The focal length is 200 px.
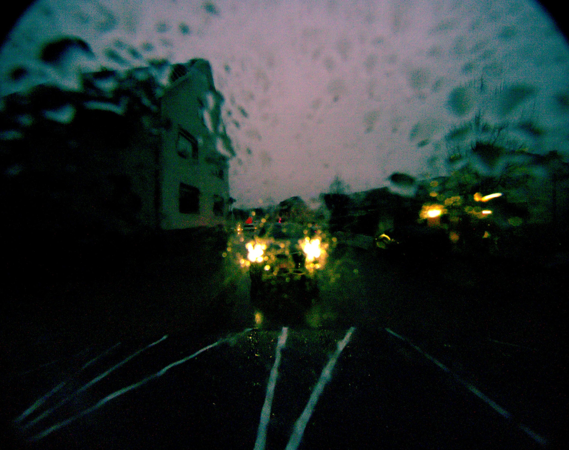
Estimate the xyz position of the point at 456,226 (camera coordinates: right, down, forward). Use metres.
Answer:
(11.88, -0.05, 13.86)

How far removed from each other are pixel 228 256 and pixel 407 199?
40.1 meters

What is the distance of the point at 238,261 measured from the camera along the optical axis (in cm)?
938

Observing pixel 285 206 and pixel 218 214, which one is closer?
pixel 218 214

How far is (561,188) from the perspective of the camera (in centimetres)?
1845

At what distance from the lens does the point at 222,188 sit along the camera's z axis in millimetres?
15128

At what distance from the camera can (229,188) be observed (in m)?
16.5

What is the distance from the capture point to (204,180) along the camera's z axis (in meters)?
12.1

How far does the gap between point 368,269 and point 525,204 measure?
2394 cm

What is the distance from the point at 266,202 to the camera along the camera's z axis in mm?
47097

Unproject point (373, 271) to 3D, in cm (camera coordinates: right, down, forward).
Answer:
(318, 157, 719)

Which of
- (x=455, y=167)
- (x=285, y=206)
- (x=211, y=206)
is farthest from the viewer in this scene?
(x=285, y=206)

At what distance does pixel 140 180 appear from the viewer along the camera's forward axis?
834 centimetres

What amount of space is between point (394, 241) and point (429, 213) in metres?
6.11

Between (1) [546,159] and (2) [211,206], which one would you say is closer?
(2) [211,206]

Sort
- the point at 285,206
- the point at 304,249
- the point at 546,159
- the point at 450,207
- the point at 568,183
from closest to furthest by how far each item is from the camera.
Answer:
the point at 304,249
the point at 450,207
the point at 568,183
the point at 546,159
the point at 285,206

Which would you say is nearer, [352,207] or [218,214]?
[218,214]

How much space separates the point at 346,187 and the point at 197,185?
47.0ft

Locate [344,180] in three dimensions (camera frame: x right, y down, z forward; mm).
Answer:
(5895, -4708, 20067)

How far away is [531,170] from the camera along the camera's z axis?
18890 millimetres

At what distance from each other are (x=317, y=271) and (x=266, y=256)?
4.52 ft

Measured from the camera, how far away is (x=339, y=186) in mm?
20551

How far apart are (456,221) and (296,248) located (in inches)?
584
